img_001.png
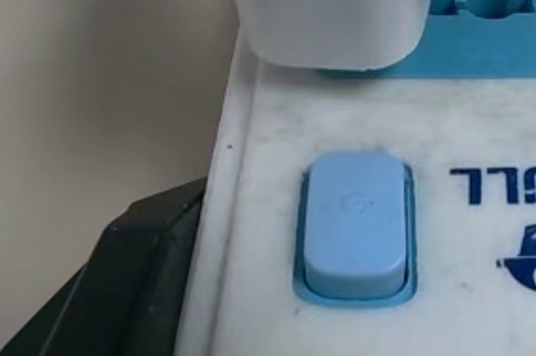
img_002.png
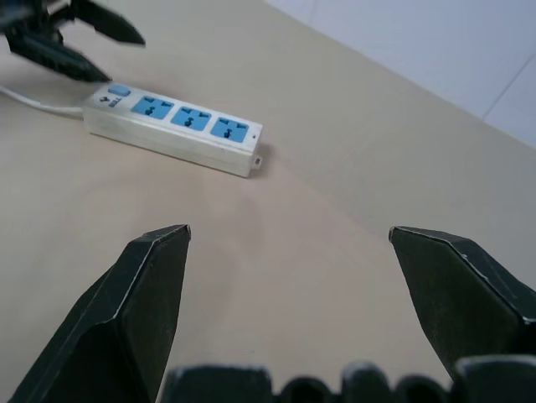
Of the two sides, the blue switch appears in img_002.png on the left.
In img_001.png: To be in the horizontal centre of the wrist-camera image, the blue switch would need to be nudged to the left.
